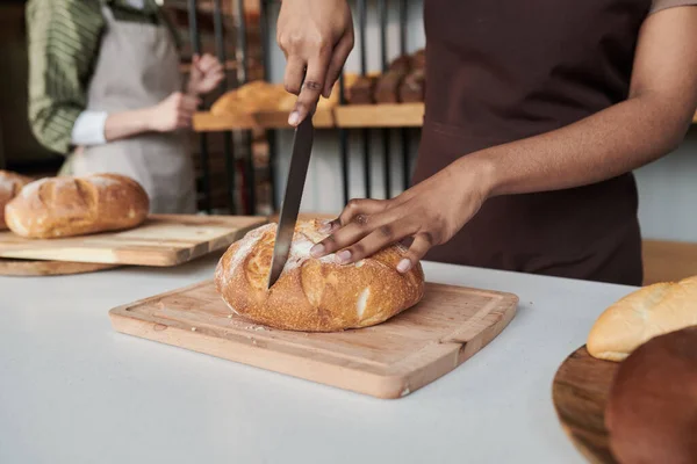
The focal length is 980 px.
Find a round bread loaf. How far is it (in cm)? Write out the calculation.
Location: (313, 283)
Opposite edges: (215, 276), (422, 295)
Size in pixels = √((422 − 215)² + (295 − 276)²) = 208 px
True size ≈ 22.0 cm
Distance = focal length × true size ÷ size in pixels = 980 × 22.0 ÷ 208 = 103.7 cm
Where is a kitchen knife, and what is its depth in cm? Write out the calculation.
Location: (292, 197)
Opposite edges: (271, 285), (310, 114)
Size in pixels = √((310 − 271)² + (285 − 114)²) = 175 px
True size ≈ 19.3 cm
Distance = focal length × true size ÷ size in pixels = 980 × 19.3 ÷ 175 = 108.1 cm
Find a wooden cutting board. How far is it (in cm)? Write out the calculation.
Location: (332, 354)
Opposite edges: (116, 330), (489, 340)
Size in pixels = √((489 − 116)² + (340 − 330)²) = 373 px
True size ≈ 38.3 cm
Distance = focal length × true size ÷ size in pixels = 980 × 38.3 ÷ 373 = 100.6 cm
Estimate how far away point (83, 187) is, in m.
1.553
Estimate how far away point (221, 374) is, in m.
0.979
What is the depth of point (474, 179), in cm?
109.5
